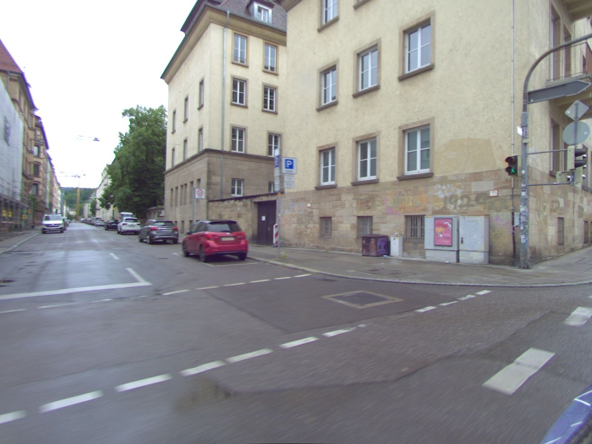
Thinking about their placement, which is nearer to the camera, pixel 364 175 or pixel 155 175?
pixel 364 175

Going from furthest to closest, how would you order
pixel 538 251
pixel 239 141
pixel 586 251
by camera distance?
pixel 239 141
pixel 586 251
pixel 538 251

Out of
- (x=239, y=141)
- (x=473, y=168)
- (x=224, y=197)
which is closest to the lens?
(x=473, y=168)

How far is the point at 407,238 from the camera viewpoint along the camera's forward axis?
1393 cm

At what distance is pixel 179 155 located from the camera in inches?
1398

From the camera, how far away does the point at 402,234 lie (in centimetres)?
1389

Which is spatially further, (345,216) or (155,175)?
(155,175)

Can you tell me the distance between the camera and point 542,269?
31.5ft

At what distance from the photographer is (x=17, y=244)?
20.6m

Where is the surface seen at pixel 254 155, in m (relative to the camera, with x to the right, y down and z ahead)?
(-3.46, -5.22, 29.93)

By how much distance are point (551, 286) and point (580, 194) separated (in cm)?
935

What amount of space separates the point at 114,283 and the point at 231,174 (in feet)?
69.2

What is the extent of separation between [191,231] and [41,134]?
72.3 m

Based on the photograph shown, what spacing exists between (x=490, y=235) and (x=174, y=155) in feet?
111

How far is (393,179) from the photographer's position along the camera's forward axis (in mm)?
14407

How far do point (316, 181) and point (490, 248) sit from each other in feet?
28.9

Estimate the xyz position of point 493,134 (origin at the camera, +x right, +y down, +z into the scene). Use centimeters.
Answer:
(615, -263, 1148)

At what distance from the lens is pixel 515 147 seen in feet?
35.8

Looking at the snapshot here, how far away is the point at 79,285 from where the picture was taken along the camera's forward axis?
27.2ft

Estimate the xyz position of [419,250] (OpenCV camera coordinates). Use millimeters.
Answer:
(4486, 997, 13451)

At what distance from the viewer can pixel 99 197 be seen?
6324 centimetres

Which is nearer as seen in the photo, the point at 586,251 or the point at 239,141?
the point at 586,251

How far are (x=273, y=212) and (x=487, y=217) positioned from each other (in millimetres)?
12575
